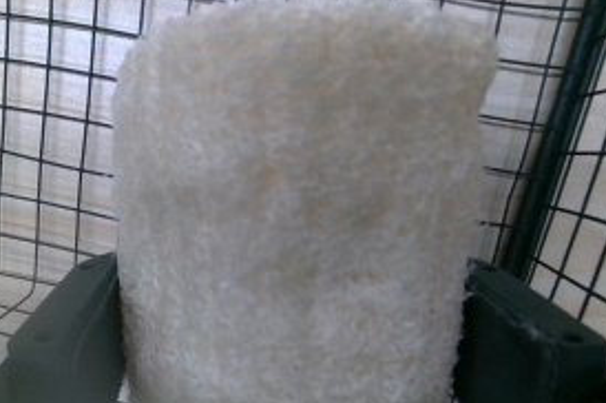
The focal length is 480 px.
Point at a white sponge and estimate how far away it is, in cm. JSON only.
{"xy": [297, 255], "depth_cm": 6.1}
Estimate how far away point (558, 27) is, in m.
0.113
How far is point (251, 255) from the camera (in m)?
0.061
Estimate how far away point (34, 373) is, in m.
0.064
